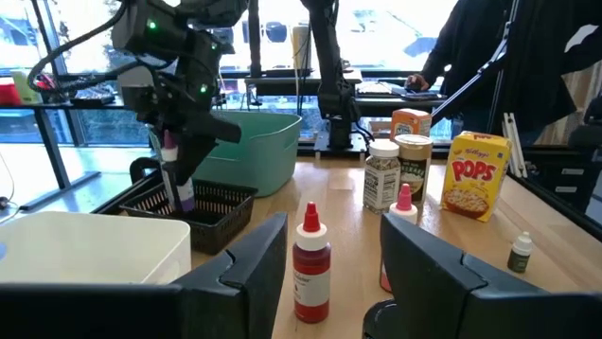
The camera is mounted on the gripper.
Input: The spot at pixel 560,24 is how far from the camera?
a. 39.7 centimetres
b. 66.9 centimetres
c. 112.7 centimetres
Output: c
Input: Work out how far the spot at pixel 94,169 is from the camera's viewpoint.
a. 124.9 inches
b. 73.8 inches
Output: a
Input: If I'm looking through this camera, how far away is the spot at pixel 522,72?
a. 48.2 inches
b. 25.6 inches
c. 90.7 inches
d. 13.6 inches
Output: b
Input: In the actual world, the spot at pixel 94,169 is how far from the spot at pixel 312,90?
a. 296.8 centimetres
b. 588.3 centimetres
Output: a
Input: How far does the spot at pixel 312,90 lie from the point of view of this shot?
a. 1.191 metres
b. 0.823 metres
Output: a
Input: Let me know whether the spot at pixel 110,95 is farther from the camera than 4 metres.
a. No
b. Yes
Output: a
